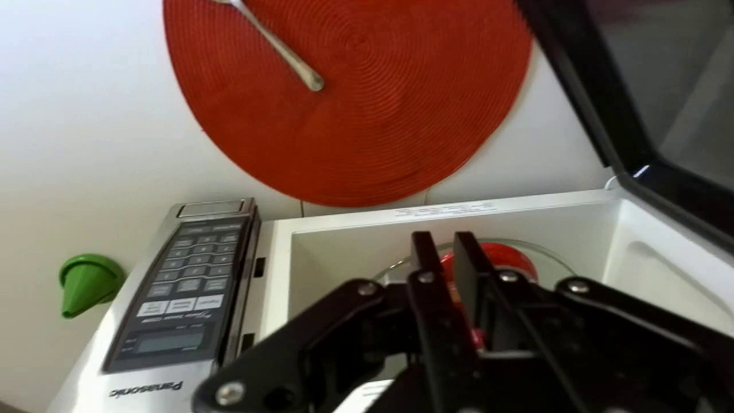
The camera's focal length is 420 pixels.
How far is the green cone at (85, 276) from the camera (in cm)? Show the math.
Actual size: about 6.3 cm
Opposite edges: (76, 255), (98, 304)
Size in pixels = sqrt((98 - 76)^2 + (304 - 255)^2) = 54 px
Depth = focal length * actual size / size in pixels = 420 * 6.3 / 54 = 49.0 cm
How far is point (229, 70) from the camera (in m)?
0.425
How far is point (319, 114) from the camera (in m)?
0.458
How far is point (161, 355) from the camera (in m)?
0.266
